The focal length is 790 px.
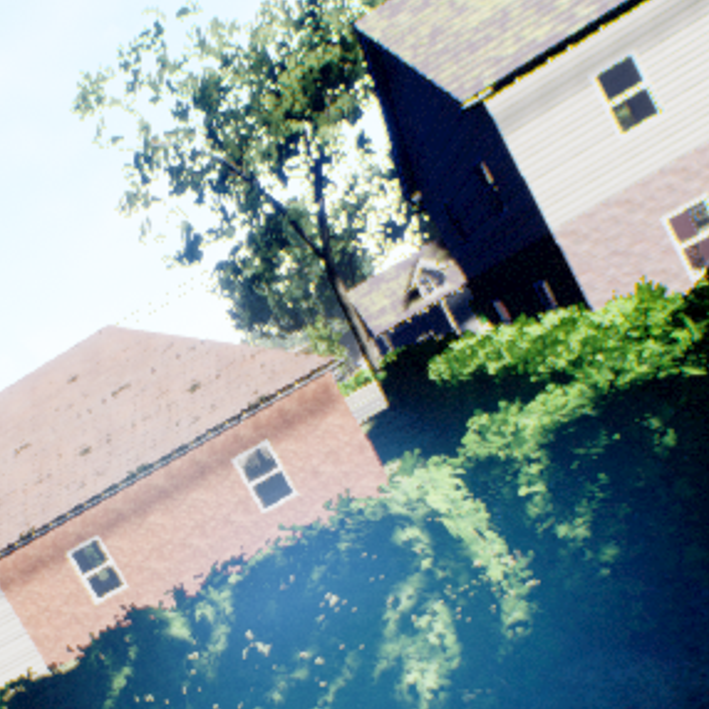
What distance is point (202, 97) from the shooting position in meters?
31.1

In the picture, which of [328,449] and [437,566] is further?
[328,449]

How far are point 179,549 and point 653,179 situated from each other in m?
13.7

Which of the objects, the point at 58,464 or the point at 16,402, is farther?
the point at 16,402

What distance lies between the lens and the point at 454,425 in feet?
77.7

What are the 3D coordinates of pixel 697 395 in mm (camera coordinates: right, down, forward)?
(2652, 399, 6955)

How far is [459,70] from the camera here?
814 inches

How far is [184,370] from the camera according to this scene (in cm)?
2121

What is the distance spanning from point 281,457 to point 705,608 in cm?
1315

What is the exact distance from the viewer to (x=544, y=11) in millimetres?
20996

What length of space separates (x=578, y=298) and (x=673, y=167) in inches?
127

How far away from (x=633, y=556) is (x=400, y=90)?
2103 centimetres

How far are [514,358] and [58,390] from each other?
15.0 metres

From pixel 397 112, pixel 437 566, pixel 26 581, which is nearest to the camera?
pixel 437 566

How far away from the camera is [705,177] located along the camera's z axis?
66.1 ft

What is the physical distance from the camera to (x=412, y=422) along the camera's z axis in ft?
98.4

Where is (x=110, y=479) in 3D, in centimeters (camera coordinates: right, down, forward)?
(-614, 312, 1914)

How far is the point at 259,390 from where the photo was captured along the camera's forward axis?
19495mm

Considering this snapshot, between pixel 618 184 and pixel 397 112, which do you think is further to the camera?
pixel 397 112

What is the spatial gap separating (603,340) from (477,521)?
4.04 meters

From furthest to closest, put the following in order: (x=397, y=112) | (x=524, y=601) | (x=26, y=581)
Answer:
1. (x=397, y=112)
2. (x=26, y=581)
3. (x=524, y=601)

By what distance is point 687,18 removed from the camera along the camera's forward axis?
2020 cm

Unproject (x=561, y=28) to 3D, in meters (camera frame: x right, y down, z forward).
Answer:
(4.24, -6.84, 20.13)
